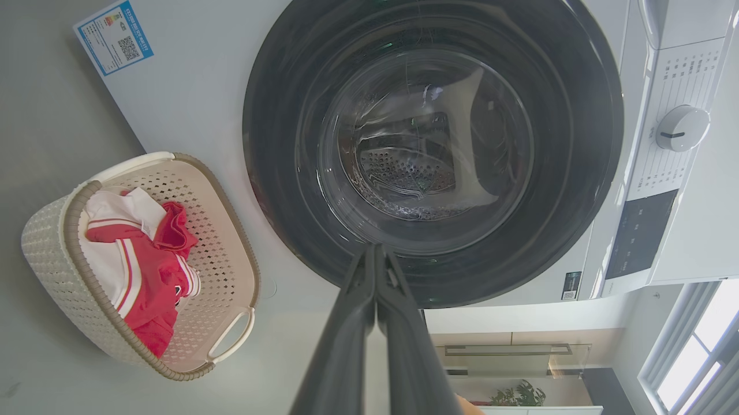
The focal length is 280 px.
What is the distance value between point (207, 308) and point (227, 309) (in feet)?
0.11

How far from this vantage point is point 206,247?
0.40 metres

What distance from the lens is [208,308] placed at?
0.40 meters

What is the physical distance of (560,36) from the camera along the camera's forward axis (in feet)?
0.90

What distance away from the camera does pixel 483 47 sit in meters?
0.32

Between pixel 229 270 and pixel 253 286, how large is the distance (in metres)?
0.04

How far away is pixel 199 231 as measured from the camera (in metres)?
0.40

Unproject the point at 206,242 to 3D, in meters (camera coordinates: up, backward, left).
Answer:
(-0.031, -0.398, 0.232)

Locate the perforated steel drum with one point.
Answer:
[410, 173]

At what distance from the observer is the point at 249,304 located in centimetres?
39.7

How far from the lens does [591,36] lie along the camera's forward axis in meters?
0.27

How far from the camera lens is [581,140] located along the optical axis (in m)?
0.31

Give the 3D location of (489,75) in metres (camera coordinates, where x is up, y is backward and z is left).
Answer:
(0.180, -0.344, -0.146)
